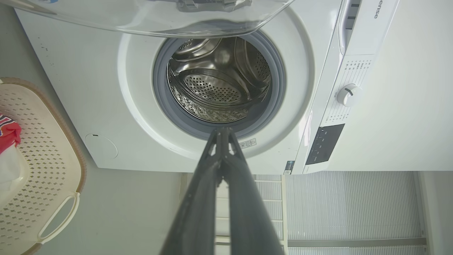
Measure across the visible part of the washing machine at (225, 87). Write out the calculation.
Physical span ≈ 84.2 cm
Endpoints: (53, 87), (365, 87)
Apparent span = 365 - 53 = 312 px
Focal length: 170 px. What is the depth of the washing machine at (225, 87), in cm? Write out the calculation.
Distance from the camera = focal length * physical span / apparent span = 170 * 84.2 / 312 = 45.9 cm
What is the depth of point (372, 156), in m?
0.623
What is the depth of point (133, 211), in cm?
93.5
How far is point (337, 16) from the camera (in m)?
0.346
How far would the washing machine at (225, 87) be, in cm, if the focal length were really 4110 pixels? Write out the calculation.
Distance from the camera = focal length * physical span / apparent span = 4110 * 84.2 / 312 = 1109.2 cm
